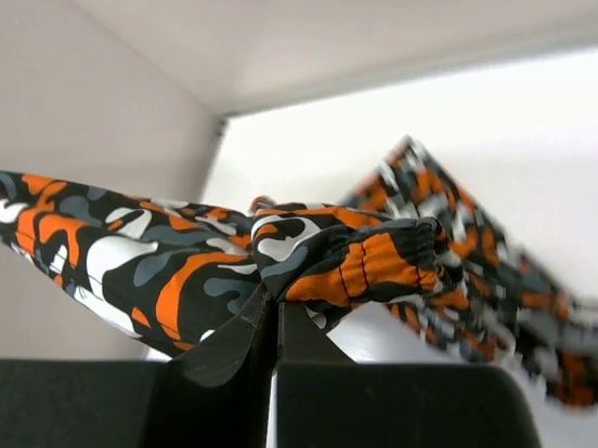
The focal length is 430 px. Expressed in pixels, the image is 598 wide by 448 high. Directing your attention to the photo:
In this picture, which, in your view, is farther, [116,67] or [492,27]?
[116,67]

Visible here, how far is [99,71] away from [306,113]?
41.4 cm

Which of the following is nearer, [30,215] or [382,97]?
[30,215]

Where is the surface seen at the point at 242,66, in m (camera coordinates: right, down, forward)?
(-0.112, -0.310, 0.840)

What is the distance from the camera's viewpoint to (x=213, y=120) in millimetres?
1058

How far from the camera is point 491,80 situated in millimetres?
634

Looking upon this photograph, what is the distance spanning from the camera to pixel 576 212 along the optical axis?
1.632 feet

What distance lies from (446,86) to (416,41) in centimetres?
8.4

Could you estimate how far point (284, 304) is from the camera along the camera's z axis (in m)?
0.12

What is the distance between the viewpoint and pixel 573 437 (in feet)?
1.37

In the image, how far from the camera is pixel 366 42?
2.289 feet

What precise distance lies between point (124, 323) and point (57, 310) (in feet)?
2.34

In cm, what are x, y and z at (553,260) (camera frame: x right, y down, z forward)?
(29.6, 4.2, 49.2)

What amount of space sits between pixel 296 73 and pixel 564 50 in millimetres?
440

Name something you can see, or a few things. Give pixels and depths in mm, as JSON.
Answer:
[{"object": "elastic waistband", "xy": [373, 263], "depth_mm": 129}]

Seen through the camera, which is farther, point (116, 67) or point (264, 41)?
point (116, 67)

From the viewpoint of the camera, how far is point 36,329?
2.459ft

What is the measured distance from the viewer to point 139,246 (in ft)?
0.64
